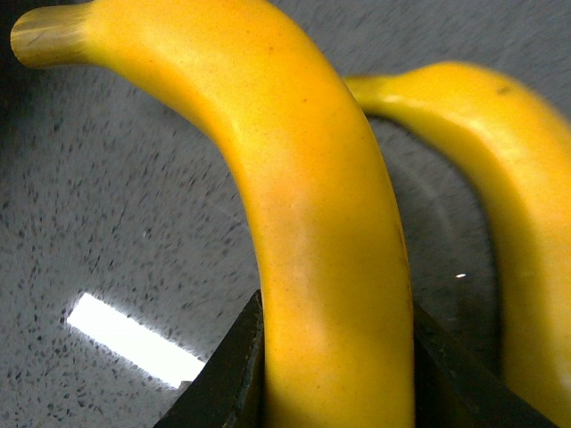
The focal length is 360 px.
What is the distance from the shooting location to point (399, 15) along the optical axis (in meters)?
0.193

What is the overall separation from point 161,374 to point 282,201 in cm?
11.4

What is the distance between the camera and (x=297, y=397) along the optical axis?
67 millimetres

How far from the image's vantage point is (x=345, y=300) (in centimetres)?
6.7

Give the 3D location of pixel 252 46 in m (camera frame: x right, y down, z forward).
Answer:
(-0.007, -0.036, 0.074)

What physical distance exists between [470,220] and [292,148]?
0.417 feet

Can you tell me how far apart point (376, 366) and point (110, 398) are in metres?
0.127

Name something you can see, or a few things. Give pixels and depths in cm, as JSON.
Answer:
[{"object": "held banana", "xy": [321, 232], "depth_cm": 6.8}]

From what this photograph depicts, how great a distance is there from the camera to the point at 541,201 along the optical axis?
0.428 feet

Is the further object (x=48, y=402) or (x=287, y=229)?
(x=48, y=402)

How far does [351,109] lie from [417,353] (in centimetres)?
5.3

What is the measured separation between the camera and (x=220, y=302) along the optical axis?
0.508 feet

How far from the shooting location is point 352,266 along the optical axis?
6.8cm

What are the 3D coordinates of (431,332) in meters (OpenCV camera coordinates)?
(0.032, 0.025, 0.077)

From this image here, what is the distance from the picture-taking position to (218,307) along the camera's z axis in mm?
155

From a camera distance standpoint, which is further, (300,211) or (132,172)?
(132,172)

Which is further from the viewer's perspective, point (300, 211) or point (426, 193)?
point (426, 193)

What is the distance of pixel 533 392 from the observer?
0.412 feet
